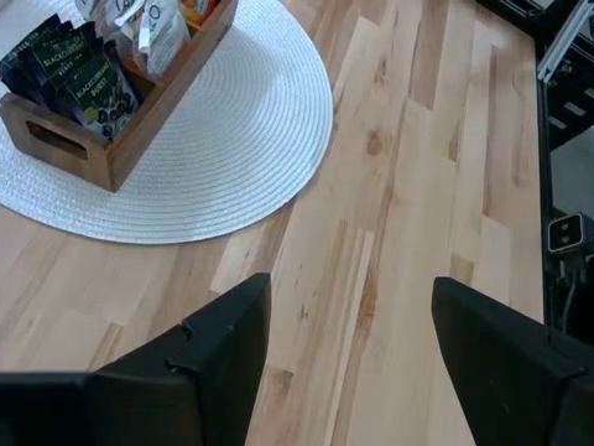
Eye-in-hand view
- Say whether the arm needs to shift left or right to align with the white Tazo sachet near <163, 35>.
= left
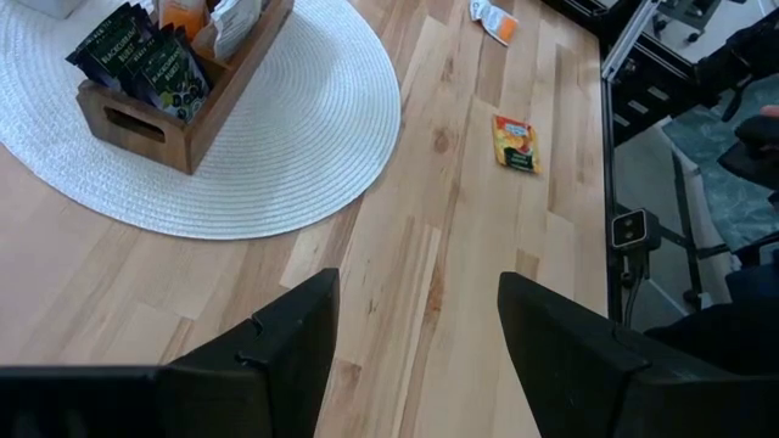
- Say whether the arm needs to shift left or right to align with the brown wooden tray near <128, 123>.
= left
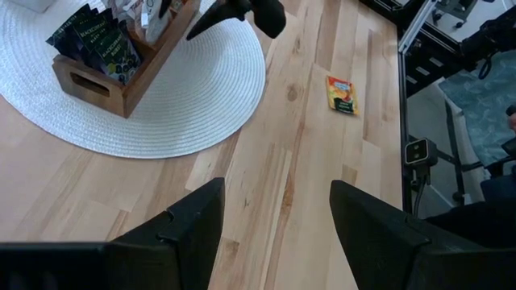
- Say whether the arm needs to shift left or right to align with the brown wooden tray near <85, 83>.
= left
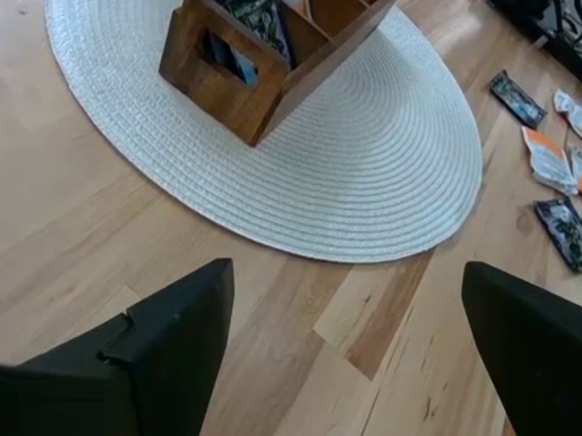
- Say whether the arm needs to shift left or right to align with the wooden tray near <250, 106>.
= left
